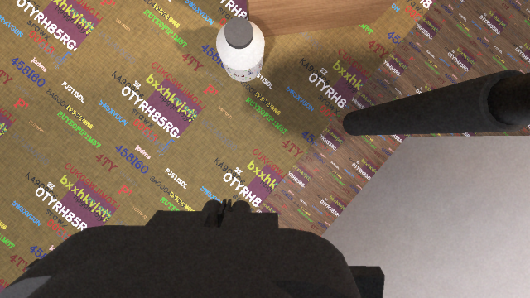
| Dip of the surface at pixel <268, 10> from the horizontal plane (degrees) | 90 |
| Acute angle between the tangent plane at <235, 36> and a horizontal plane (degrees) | 0 |
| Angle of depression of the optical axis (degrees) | 88 |
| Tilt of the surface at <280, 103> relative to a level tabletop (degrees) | 0 |
